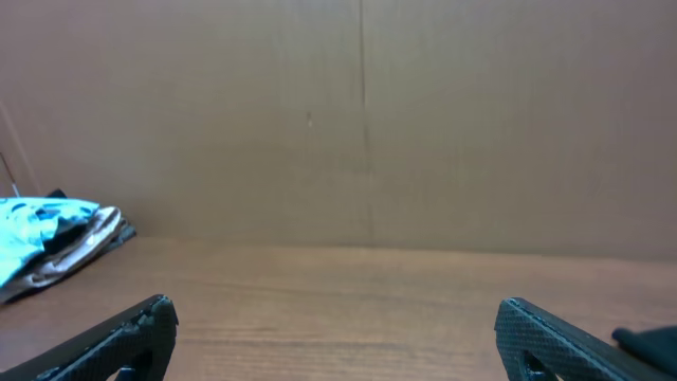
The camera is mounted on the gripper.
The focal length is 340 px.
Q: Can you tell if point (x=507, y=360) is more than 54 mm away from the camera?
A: Yes
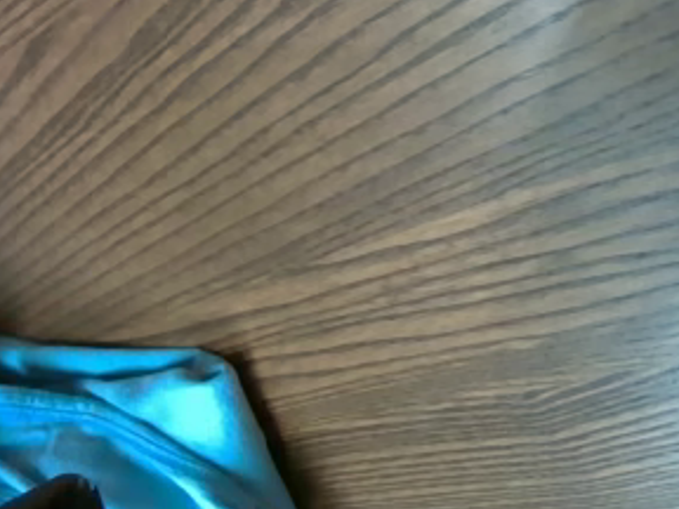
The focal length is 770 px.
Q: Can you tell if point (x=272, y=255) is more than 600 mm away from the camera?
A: No
